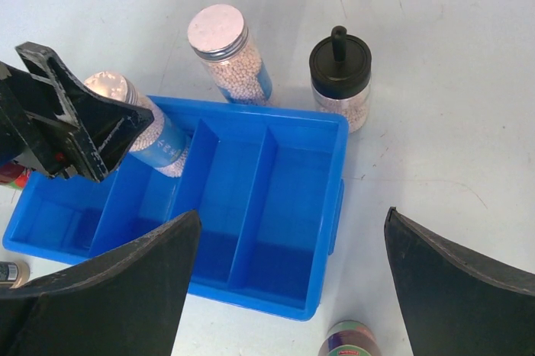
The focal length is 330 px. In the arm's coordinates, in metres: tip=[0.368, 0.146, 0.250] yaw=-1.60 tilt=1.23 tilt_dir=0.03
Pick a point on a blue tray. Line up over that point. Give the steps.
Blue tray: at (261, 183)
Spot straight below the gripper: (323, 257)
Gap right in the picture ≈ -0.073 m
Gap up in the picture ≈ 0.090 m
Picture right, in the arm's axes = (cos(yaw), sin(yaw)) = (cos(-1.60), sin(-1.60)) = (-0.029, -1.000)
Picture up, in the arm's axes = (-sin(yaw), cos(yaw)) = (1.000, -0.029)
Move = gap right × picture right + gap up × picture up = -0.073 × (-0.029, -1.000) + 0.090 × (1.000, -0.029) = (0.092, 0.070) m
Goal = tip + move = (0.368, 0.146) + (0.092, 0.070) = (0.460, 0.216) m
Length of the move = √(0.092² + 0.070²) = 0.116 m
Lined up before the move (within 0.02 m)? 0.116 ≥ 0.02, so no
